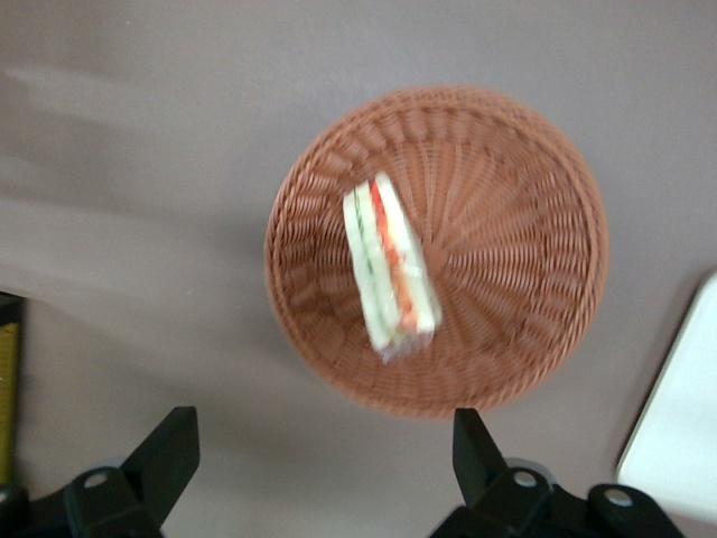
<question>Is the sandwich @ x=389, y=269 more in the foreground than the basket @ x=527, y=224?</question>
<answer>Yes</answer>
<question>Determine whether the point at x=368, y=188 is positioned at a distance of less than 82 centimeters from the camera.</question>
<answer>Yes</answer>
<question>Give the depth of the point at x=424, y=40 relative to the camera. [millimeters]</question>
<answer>382 millimeters</answer>
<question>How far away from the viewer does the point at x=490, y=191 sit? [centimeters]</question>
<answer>39.3 centimeters</answer>
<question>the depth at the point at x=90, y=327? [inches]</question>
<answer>18.3 inches</answer>
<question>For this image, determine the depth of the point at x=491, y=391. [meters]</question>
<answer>0.406 meters</answer>
